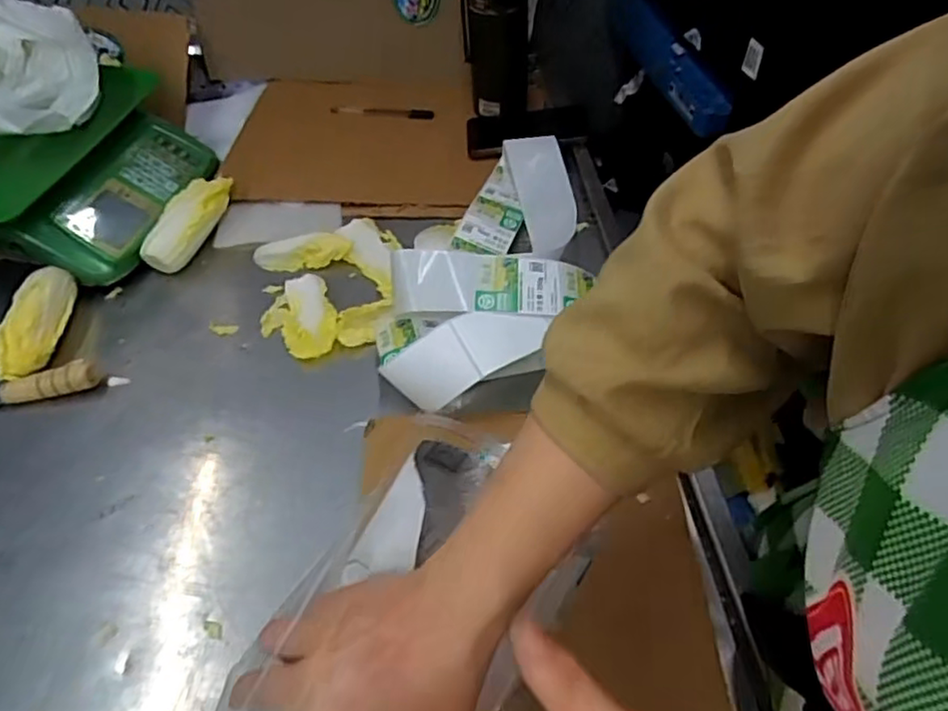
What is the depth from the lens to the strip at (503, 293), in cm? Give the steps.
Opposite edges: (379, 374), (571, 185)
True span across the view ~ 28.3 cm
Span in the image = sqrt((571 - 379)**2 + (374 - 185)**2) = 269 px
Focal length ~ 650 px
Distance = focal length * true span / span in the image = 650 * 28.3 / 269 = 68.4 cm
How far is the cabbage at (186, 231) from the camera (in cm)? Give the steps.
Opposite edges: (219, 176), (155, 270)
True span across the view ~ 13.3 cm
Span in the image = sqrt((219 - 155)**2 + (270 - 176)**2) = 114 px
Distance = focal length * true span / span in the image = 650 * 13.3 / 114 = 75.8 cm
